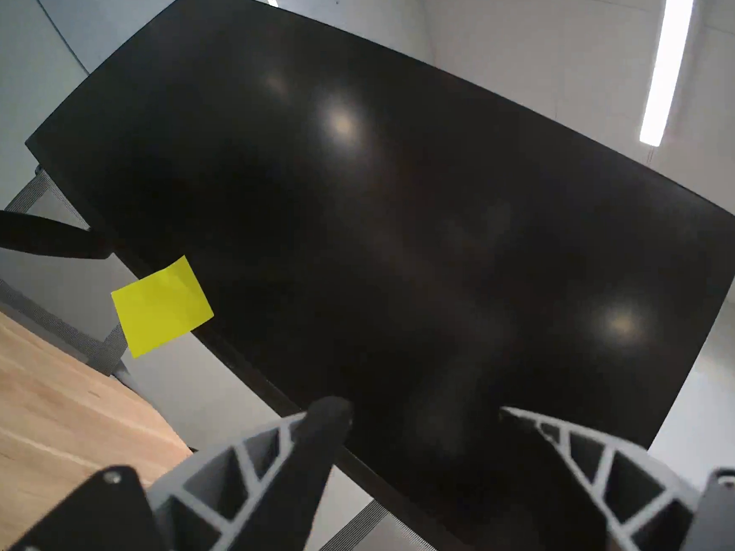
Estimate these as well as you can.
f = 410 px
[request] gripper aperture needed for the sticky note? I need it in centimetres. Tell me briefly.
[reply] About 8 cm, judging by the image.
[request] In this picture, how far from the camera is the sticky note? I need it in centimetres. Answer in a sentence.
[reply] That's 34 cm.
